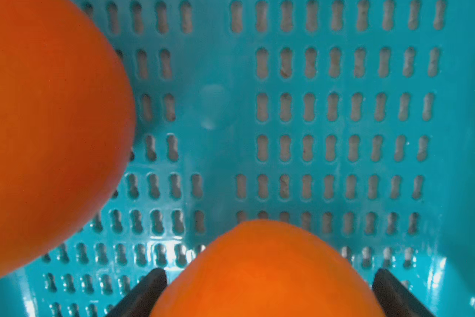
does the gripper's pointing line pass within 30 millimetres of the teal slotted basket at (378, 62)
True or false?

False.

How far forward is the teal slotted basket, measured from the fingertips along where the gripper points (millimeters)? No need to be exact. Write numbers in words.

Thirty-seven millimetres.

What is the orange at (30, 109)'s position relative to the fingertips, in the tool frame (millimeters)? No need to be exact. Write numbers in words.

Left: fifty-five millimetres / up: sixty-seven millimetres / back: nine millimetres.

